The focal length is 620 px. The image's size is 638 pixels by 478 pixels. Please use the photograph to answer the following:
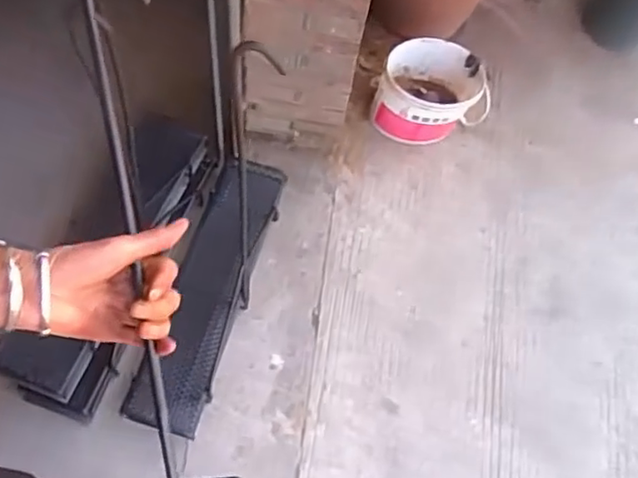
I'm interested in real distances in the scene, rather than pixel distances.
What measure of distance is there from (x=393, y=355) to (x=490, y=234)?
0.432 m

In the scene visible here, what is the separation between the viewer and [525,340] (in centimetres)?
149.6

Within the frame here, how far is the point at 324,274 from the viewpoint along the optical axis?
4.799 ft

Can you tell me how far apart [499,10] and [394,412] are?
4.610ft

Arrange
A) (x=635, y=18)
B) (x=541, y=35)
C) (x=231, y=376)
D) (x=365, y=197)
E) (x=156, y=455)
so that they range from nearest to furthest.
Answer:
(x=156, y=455) → (x=231, y=376) → (x=365, y=197) → (x=635, y=18) → (x=541, y=35)

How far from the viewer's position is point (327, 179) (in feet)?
5.154

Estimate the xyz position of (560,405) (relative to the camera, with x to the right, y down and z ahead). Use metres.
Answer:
(0.569, 0.391, 1.456)

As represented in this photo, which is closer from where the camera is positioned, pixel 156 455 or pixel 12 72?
pixel 156 455

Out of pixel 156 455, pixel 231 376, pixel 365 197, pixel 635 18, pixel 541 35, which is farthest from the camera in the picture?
pixel 541 35

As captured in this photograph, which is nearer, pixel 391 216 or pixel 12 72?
pixel 391 216

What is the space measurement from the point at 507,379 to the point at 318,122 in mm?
754

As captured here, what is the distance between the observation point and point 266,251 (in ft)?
4.849

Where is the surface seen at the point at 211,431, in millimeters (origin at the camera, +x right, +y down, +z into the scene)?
(-225, 405, 1300)

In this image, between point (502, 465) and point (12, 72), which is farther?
point (12, 72)

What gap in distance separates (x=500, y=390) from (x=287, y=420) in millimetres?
501

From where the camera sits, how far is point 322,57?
1.284m

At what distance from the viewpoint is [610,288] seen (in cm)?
161.1

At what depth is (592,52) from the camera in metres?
1.973

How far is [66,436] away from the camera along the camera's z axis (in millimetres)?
1227

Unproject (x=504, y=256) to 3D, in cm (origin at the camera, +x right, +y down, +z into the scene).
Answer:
(47.6, 4.4, 159.0)

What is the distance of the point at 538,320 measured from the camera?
1.527 meters

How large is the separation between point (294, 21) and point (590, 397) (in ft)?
3.587

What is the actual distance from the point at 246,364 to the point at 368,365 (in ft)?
0.907
